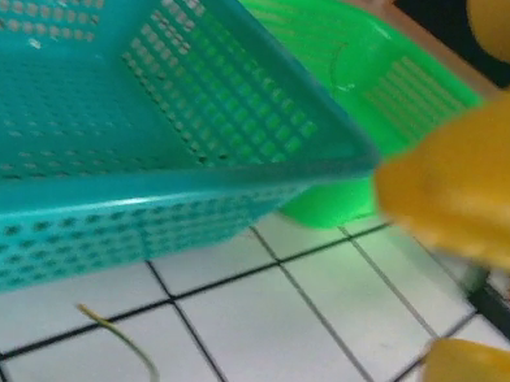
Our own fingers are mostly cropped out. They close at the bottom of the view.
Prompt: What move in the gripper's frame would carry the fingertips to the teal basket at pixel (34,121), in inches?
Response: In the end effector's own frame, reaching the teal basket at pixel (34,121) takes a move of 4.0 inches left, 1.6 inches down and 9.5 inches forward.

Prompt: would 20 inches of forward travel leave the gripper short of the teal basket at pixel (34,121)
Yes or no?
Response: No

